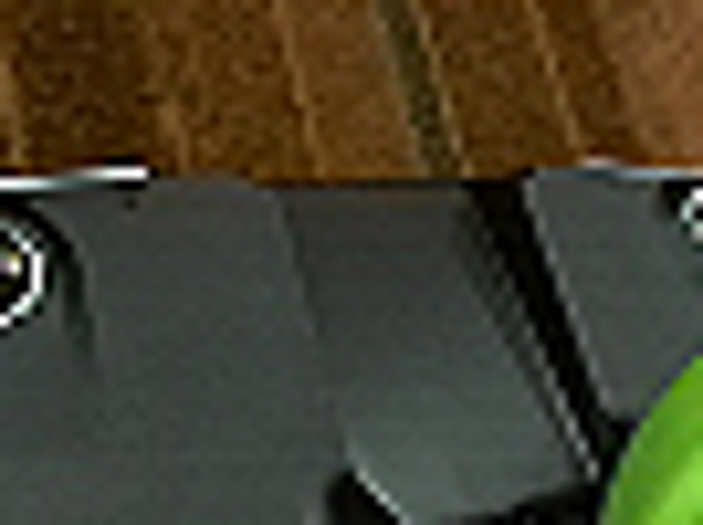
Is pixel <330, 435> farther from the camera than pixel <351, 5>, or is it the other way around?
pixel <351, 5>
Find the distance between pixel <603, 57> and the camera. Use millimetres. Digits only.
1221
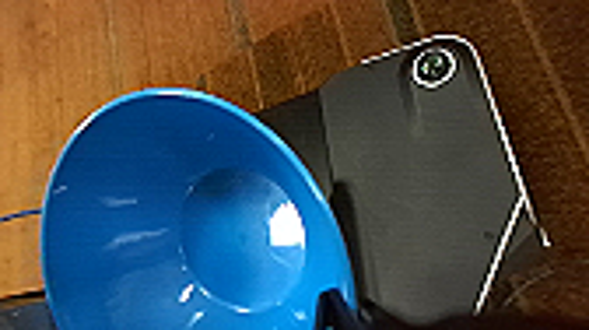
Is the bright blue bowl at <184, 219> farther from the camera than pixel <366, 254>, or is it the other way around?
pixel <366, 254>
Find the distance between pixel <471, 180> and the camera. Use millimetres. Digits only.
383
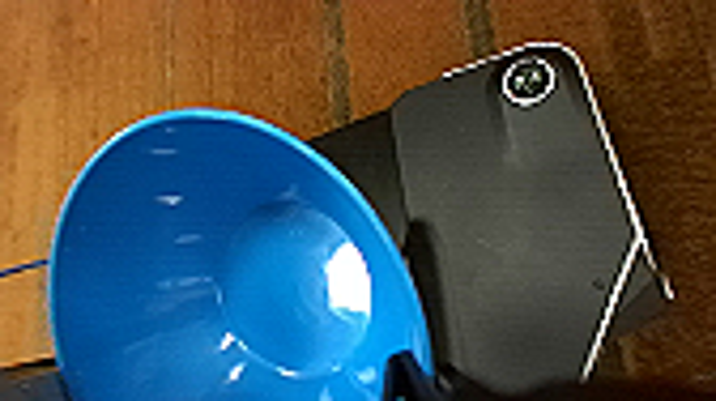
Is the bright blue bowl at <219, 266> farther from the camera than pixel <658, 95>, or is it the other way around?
pixel <658, 95>
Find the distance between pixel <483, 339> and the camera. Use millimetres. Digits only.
418
